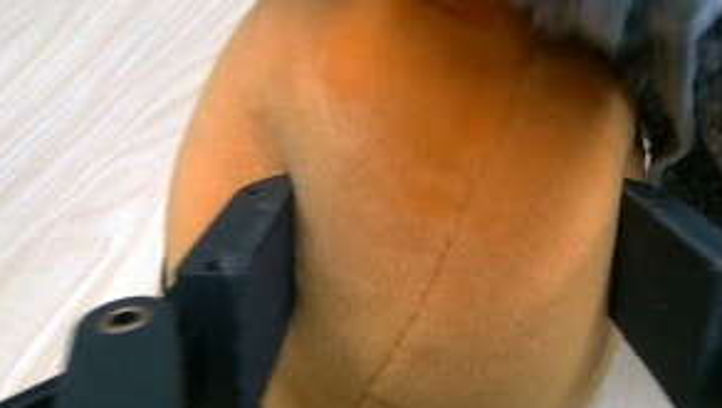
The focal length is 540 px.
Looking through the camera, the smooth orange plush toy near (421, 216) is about 7.9cm away.
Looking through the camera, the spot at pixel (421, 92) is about 8.1cm away.
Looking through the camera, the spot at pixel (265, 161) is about 9.5cm away.
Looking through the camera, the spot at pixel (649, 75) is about 8.2cm away.
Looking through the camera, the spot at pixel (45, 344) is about 18.2cm away.
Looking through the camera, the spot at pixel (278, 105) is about 9.2cm away.
